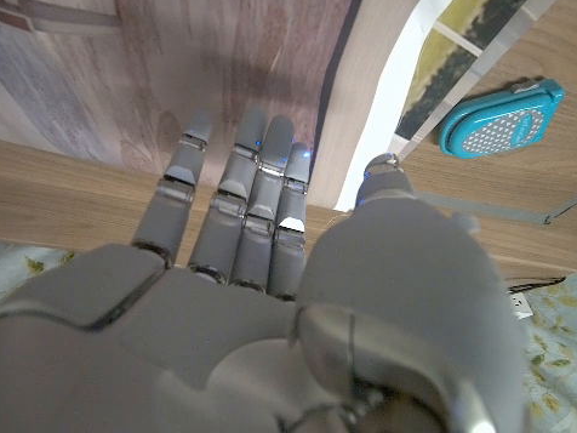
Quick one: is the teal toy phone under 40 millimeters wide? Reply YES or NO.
NO

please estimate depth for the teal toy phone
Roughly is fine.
approx. 237 millimeters

